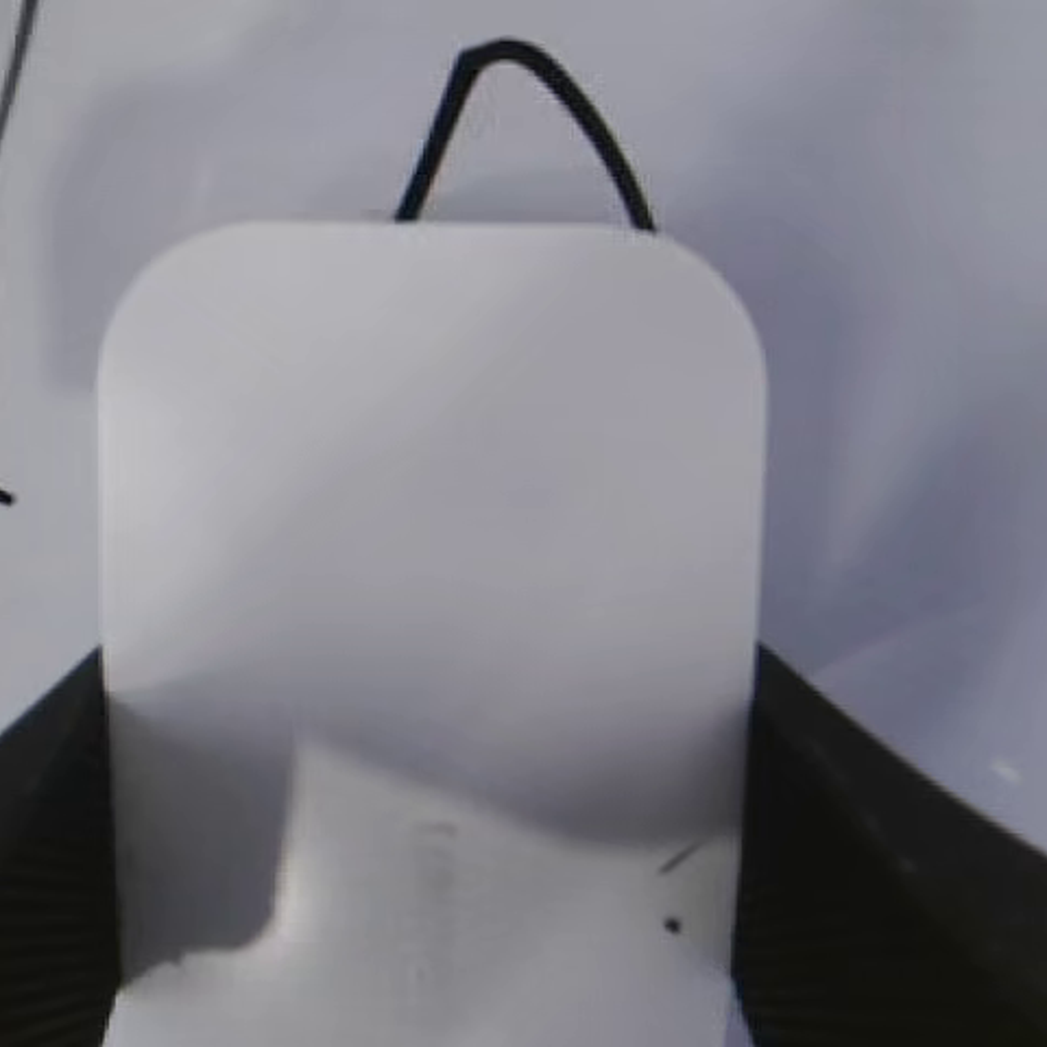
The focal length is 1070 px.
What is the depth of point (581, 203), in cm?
11.9
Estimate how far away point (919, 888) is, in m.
0.072
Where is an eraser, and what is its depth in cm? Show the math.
Pixel: (430, 548)
Edge pixels: (103, 634), (755, 634)
Span in the image = 755 - 103 = 652 px
Physical span ≈ 6.1 cm
Distance = focal length × physical span / span in the image = 1070 × 6.1 / 652 = 10.0 cm
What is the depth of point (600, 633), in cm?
9.9
